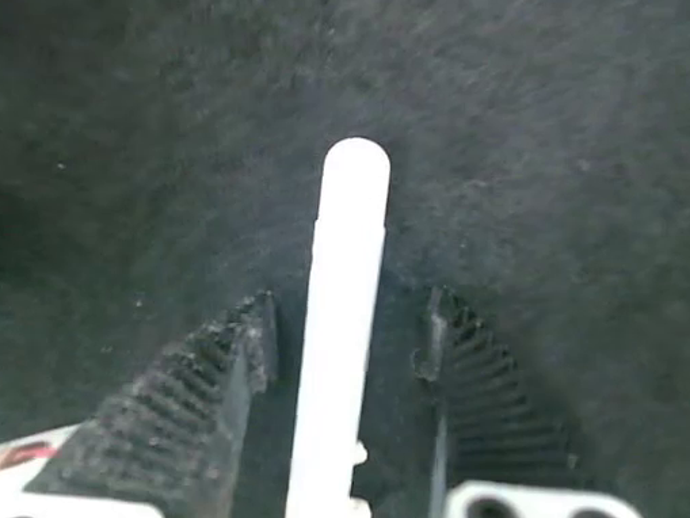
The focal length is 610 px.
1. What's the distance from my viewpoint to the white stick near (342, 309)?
Roughly 0.114 metres
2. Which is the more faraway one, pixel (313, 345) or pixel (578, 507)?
Pixel (313, 345)
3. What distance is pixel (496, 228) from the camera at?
Roughly 0.121 metres
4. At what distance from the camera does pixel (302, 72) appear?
Roughly 0.112 metres
